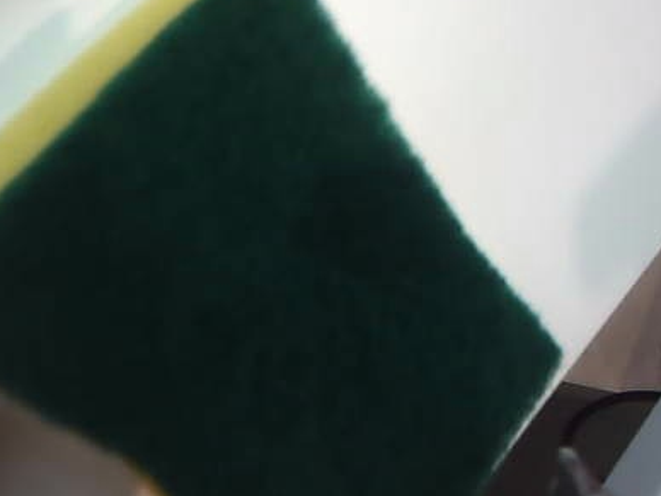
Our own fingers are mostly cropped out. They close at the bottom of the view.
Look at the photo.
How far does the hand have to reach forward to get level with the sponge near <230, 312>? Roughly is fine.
2 cm
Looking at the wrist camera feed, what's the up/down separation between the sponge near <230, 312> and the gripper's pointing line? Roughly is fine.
up by 1 cm
